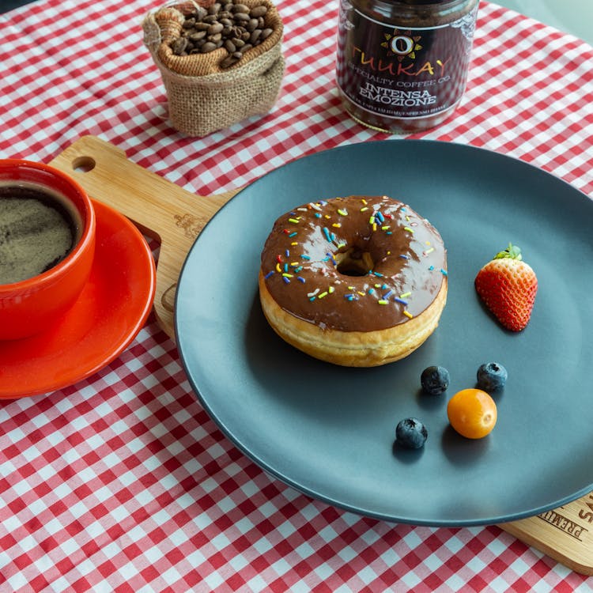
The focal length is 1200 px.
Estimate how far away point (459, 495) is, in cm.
52.1
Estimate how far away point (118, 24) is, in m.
0.760
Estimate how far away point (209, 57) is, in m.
0.641
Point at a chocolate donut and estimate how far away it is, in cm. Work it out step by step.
Location: (353, 280)
Endpoints: (260, 275), (445, 285)
Apparent span = √((445 − 260)² + (285 − 275)²) = 185 px
Physical span ≈ 8.7 cm
Depth = focal length × physical span / apparent span = 1200 × 8.7 / 185 = 56.4 cm
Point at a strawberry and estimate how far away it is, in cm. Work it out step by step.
Location: (508, 288)
Endpoints: (502, 251), (515, 330)
Apparent span = √((515 − 502)² + (330 − 251)²) = 80 px
Physical span ≈ 3.9 cm
Depth = focal length × physical span / apparent span = 1200 × 3.9 / 80 = 58.5 cm
